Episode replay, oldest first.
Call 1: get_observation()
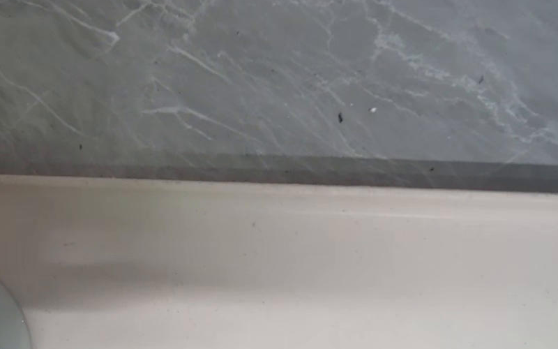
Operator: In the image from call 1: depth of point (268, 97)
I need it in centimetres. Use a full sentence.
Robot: The camera depth at point (268, 97) is 17.9 centimetres.
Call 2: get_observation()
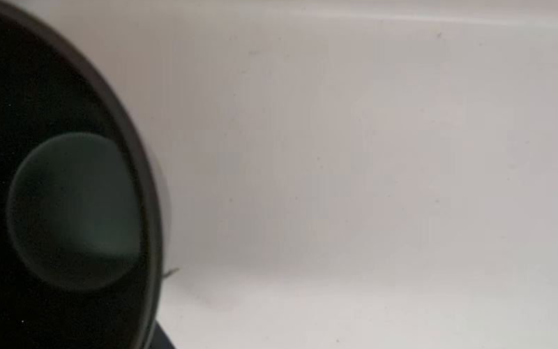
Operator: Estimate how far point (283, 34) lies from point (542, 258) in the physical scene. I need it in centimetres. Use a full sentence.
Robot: The Euclidean distance from point (542, 258) to point (283, 34) measures 12.7 centimetres.
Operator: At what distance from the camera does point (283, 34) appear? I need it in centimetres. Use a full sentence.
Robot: The camera is separated from point (283, 34) by 18.6 centimetres.
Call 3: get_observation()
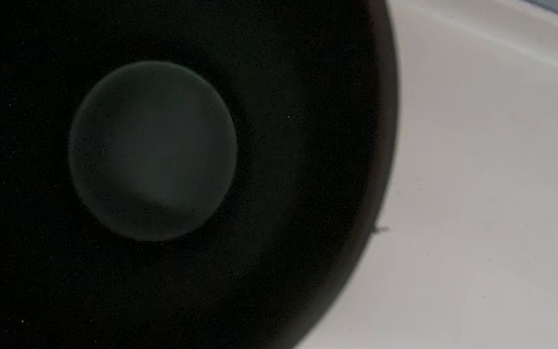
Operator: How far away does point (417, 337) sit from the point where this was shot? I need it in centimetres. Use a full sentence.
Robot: Point (417, 337) has a depth from the camera of 17.5 centimetres.
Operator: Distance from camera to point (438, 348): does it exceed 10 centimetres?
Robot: yes
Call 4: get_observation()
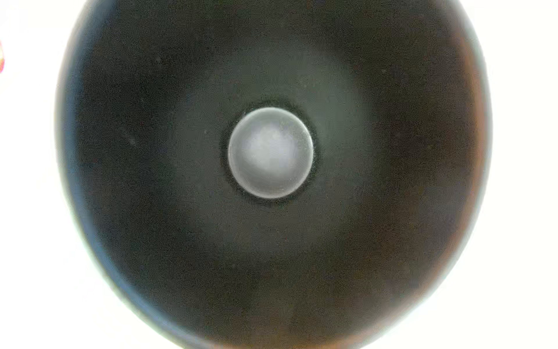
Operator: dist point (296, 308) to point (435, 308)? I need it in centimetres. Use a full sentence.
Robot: The real-world distance between point (296, 308) and point (435, 308) is approximately 15.3 centimetres.
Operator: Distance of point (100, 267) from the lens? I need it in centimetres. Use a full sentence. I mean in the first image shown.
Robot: The distance from the camera to point (100, 267) is 16.4 centimetres.
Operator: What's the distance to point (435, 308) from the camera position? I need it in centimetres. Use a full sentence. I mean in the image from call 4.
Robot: Along the camera's viewing axis, point (435, 308) is 15.4 centimetres out.
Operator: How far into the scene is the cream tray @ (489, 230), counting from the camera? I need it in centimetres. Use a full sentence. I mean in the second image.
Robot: The cream tray @ (489, 230) sits 19.4 centimetres from the camera.
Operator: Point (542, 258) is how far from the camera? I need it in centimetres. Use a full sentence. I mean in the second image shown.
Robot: Relative to the camera, point (542, 258) sits at a depth of 19.6 centimetres.
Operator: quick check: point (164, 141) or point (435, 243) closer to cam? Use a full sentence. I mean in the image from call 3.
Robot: Of point (164, 141) and point (435, 243), the camera is closer to point (164, 141).
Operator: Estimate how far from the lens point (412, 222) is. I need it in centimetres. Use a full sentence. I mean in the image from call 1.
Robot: Point (412, 222) is at a depth of 17.9 centimetres.
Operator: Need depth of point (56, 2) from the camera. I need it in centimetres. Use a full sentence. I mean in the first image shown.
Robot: Seen from the camera, point (56, 2) lies at a depth of 17.1 centimetres.
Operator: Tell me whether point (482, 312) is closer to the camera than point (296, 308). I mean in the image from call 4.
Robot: no
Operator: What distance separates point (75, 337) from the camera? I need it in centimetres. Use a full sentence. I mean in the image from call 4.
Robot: In camera coordinates, point (75, 337) has a depth of 16.7 centimetres.
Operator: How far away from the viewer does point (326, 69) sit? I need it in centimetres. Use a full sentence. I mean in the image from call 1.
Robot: The camera's distance to point (326, 69) comes out to 18.2 centimetres.
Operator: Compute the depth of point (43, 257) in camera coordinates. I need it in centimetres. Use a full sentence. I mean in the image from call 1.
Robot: The camera depth at point (43, 257) is 16.1 centimetres.
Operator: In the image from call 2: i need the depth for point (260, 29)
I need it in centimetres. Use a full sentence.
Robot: The depth of point (260, 29) is 18.4 centimetres.
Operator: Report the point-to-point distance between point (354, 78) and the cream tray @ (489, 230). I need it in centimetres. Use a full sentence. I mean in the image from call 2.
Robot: The distance of point (354, 78) from the cream tray @ (489, 230) is about 7.5 centimetres.
